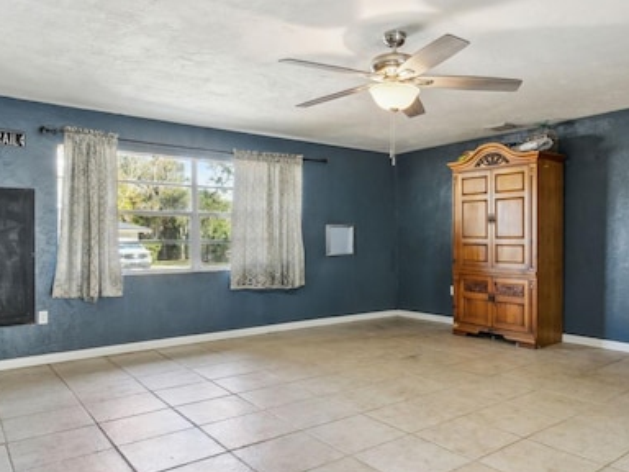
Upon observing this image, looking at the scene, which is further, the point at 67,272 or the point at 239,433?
the point at 67,272

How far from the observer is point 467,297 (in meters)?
5.74

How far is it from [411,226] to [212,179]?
305 centimetres

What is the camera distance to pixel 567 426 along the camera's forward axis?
2940 millimetres

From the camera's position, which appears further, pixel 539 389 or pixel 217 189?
pixel 217 189

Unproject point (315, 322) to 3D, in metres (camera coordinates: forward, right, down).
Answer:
(6.56, 0.03, 1.15)

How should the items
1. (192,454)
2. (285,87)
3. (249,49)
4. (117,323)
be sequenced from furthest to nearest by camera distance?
(117,323), (285,87), (249,49), (192,454)

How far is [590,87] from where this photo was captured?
4113 millimetres

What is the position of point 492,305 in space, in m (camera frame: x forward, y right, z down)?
(5.44, 2.04, 0.80)

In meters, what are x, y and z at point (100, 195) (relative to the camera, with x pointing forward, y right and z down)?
(5.08, -2.10, -0.39)

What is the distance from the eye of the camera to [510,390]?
3666mm

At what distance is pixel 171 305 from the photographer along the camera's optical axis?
555 cm

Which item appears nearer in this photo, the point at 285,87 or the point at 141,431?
the point at 141,431

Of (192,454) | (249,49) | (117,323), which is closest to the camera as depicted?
(192,454)

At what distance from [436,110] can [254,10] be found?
2.58 m

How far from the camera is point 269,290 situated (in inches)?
245

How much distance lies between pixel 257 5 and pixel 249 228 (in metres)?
3.43

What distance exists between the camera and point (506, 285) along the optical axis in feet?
17.3

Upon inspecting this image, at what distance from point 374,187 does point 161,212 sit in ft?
10.2

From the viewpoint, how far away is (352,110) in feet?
16.2

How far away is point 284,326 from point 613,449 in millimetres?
4216

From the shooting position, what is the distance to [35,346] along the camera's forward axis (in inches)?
190

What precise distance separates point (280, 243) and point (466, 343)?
8.28ft
